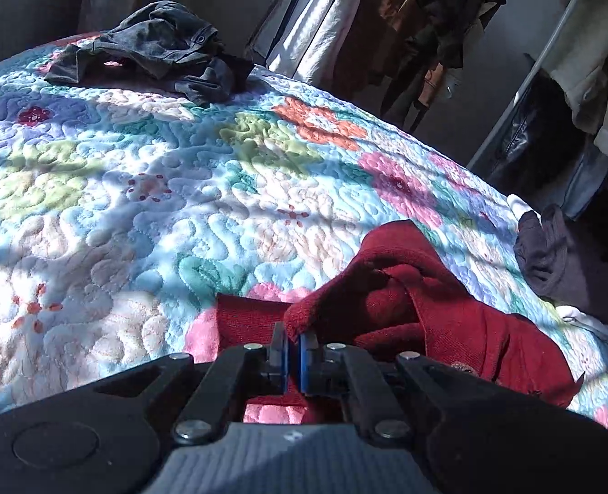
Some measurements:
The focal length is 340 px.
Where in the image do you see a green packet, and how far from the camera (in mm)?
The camera can't see the green packet from here.

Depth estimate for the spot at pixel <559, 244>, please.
494 mm

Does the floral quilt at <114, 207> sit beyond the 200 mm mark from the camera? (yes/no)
yes

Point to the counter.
I'd need a view that shows the counter, and this one doesn't.

